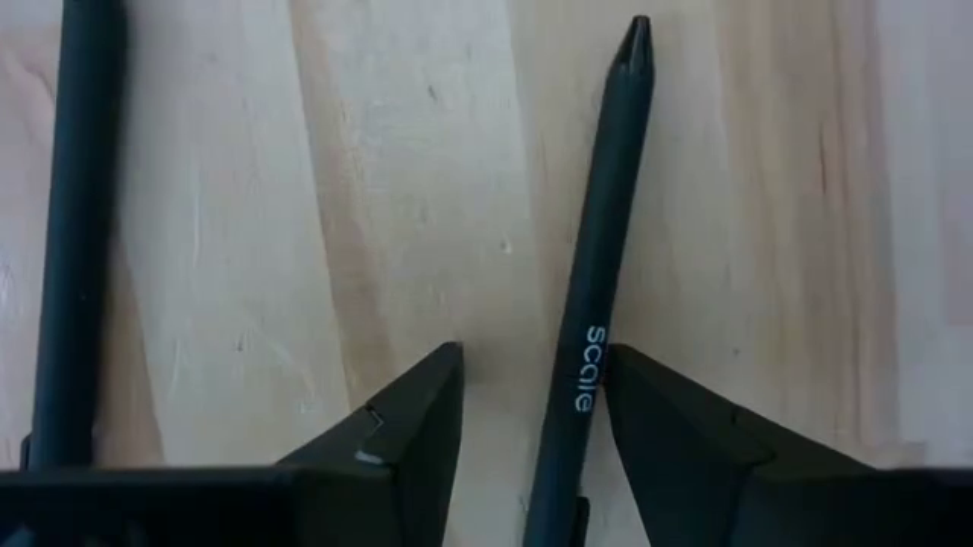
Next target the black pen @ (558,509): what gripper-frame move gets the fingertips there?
Roughly 5 mm right, 30 mm down and 12 mm back.
